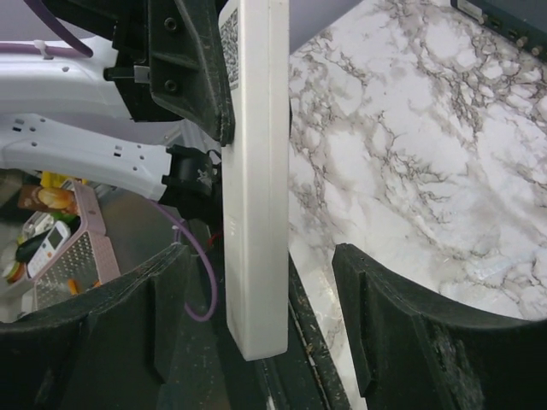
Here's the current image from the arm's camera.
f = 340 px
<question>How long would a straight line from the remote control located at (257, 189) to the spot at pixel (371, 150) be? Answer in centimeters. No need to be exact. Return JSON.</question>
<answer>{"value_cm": 39}</answer>
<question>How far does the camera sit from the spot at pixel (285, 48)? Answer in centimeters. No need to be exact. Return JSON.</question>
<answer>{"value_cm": 12}</answer>
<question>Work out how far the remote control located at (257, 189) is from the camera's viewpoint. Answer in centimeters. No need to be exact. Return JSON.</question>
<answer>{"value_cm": 13}</answer>
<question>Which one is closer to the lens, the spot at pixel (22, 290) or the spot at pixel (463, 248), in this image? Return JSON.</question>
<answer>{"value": "spot at pixel (463, 248)"}</answer>
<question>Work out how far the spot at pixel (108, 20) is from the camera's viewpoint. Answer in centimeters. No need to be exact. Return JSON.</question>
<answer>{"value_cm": 24}</answer>
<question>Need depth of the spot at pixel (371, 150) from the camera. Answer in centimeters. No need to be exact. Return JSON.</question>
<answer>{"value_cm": 49}</answer>
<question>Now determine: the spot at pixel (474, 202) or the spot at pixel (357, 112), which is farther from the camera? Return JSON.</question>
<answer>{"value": "spot at pixel (357, 112)"}</answer>
